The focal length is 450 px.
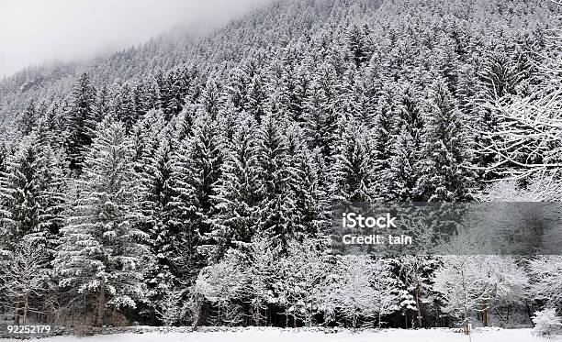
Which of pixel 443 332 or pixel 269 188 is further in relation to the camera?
pixel 269 188

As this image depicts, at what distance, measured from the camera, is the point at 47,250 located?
34500mm

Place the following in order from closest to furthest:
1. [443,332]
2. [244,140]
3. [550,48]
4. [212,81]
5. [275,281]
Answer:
[550,48] < [443,332] < [275,281] < [244,140] < [212,81]

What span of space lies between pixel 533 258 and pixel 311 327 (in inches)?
621

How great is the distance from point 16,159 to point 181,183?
43.7 feet

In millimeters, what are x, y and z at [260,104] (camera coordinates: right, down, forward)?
(-2963, -9613, 64688)

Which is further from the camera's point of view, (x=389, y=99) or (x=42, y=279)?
(x=389, y=99)

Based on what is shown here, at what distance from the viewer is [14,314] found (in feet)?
103

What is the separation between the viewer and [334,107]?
57.4 m

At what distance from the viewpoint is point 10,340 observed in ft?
85.6

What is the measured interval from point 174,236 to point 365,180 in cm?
1645

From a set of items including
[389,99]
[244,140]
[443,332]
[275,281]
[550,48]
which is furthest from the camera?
[389,99]

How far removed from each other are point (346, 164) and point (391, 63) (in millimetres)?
39717

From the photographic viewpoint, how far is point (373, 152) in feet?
139

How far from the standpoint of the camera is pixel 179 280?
115 feet

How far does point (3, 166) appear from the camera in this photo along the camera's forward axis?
43844 mm

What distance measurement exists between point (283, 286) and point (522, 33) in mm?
67374

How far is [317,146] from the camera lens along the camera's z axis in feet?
177

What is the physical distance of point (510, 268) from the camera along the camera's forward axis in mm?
31812

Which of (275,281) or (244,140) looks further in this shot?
(244,140)

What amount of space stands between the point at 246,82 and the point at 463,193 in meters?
45.1

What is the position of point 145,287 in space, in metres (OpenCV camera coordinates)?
(-9.55, 8.22, 31.80)

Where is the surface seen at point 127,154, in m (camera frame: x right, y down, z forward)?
(-12.03, -1.29, 35.28)
